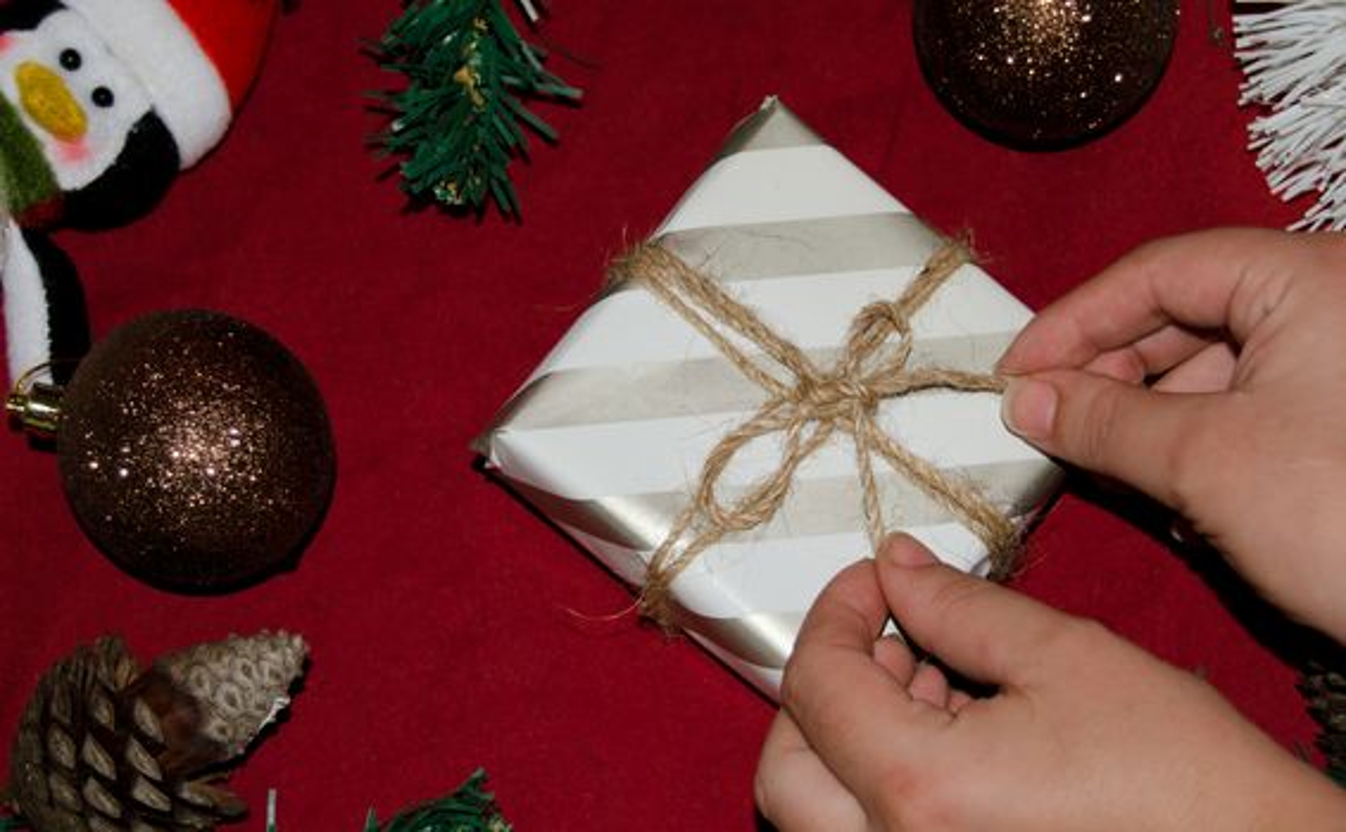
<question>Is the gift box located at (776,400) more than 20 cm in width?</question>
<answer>No</answer>
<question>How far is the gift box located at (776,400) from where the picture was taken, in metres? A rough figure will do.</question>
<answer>0.54</answer>
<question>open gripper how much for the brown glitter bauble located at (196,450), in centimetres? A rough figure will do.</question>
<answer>6</answer>
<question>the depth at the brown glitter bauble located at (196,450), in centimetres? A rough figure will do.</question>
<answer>53</answer>
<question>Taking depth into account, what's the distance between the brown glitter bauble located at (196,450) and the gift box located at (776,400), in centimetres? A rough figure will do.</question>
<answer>14</answer>
